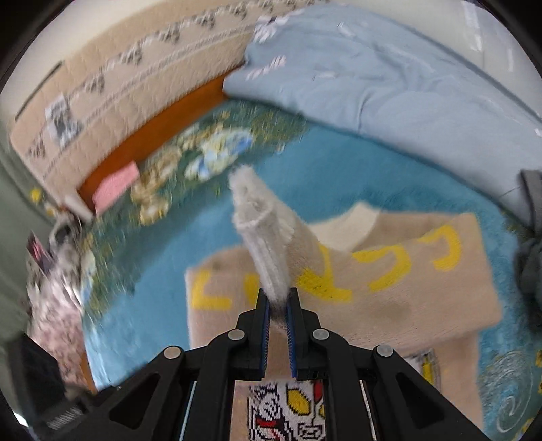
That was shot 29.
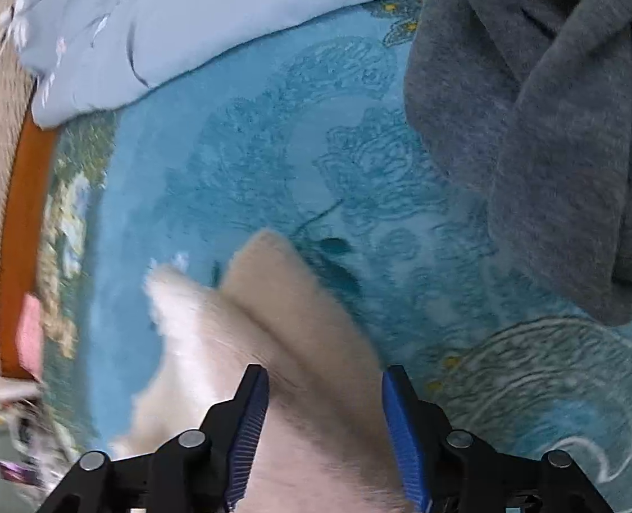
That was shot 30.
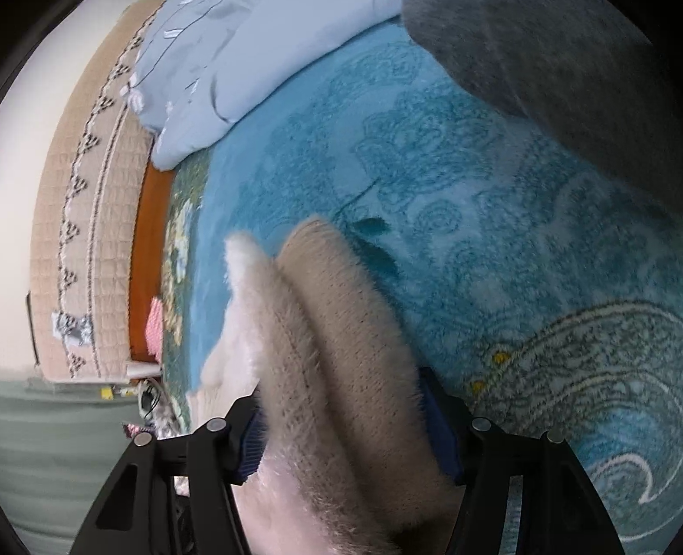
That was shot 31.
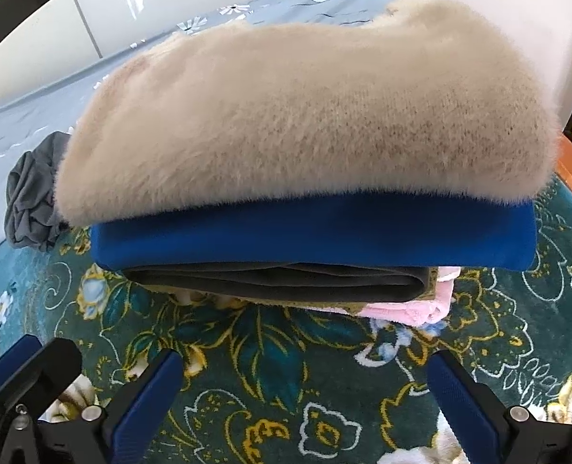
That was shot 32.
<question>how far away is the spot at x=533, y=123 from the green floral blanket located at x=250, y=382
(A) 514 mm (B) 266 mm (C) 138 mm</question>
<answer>B</answer>
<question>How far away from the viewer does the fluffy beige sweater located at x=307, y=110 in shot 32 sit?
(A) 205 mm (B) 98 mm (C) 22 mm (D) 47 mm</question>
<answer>B</answer>
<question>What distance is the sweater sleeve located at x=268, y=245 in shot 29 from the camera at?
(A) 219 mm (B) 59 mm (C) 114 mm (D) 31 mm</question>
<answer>C</answer>
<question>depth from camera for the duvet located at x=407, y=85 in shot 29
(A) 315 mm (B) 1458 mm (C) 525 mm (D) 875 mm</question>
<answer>A</answer>
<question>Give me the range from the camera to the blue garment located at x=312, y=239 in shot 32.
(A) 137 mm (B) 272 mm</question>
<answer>A</answer>
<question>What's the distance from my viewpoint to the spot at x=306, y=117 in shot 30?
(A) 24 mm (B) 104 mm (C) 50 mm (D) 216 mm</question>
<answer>D</answer>
